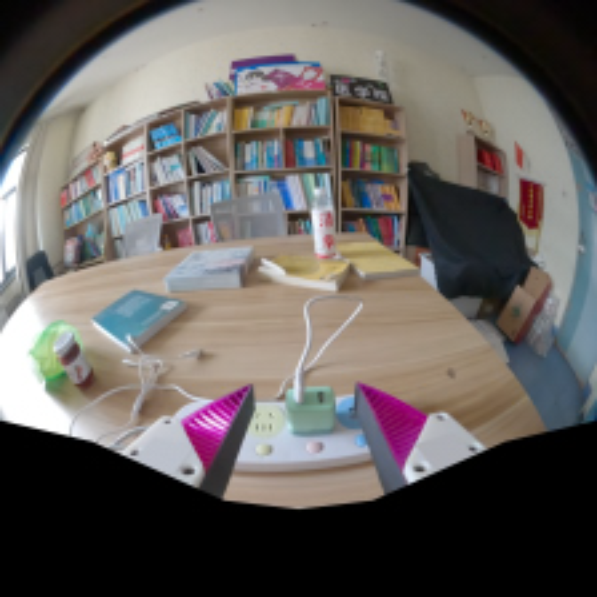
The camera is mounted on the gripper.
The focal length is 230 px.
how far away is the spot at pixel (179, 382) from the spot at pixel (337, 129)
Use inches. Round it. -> 77
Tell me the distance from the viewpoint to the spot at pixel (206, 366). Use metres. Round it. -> 0.32
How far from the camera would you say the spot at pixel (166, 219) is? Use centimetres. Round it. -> 175
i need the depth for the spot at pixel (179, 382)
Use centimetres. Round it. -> 29
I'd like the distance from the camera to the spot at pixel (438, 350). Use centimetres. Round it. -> 32
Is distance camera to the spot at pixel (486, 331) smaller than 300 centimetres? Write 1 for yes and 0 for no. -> 1
